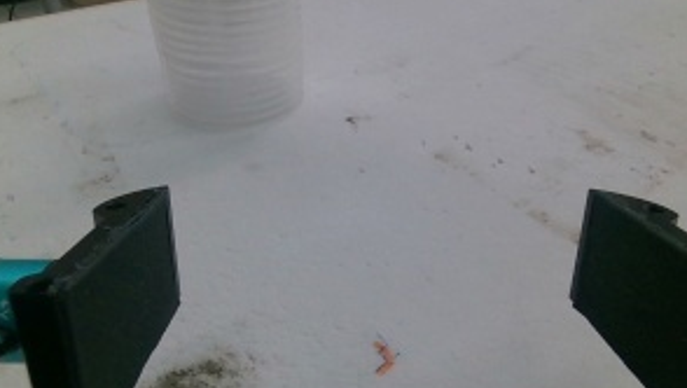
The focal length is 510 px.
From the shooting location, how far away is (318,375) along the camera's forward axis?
14.3cm

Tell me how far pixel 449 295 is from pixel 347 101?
0.139 metres

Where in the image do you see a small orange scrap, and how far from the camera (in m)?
(384, 356), 0.148 m

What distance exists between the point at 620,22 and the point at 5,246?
416 mm

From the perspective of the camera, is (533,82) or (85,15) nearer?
(533,82)

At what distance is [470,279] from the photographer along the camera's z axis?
0.572 ft

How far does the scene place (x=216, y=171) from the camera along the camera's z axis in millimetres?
220

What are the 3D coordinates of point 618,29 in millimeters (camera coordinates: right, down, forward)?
(199, -119, 375)

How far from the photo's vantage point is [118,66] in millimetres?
304

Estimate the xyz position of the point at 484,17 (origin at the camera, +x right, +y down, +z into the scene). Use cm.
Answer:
(10.5, -13.2, 38.6)

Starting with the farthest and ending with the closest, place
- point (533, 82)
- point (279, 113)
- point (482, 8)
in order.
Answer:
point (482, 8) > point (533, 82) > point (279, 113)

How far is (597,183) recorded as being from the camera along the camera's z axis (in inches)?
8.71

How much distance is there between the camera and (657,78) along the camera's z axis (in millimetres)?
308

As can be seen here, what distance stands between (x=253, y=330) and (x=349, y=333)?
29mm

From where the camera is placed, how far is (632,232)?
8.9 centimetres

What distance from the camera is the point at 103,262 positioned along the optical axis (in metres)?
0.075

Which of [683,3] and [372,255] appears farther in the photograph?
[683,3]

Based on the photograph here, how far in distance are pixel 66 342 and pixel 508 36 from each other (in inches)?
13.90
